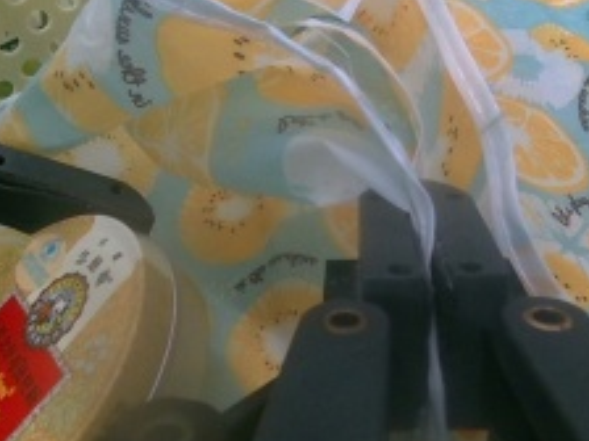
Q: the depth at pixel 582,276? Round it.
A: That's 7 in.
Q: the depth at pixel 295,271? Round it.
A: That's 7 in.
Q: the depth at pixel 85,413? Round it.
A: That's 4 in.
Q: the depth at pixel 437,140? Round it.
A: That's 6 in.
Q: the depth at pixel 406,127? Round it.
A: That's 6 in.
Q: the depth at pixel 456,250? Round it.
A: That's 3 in.
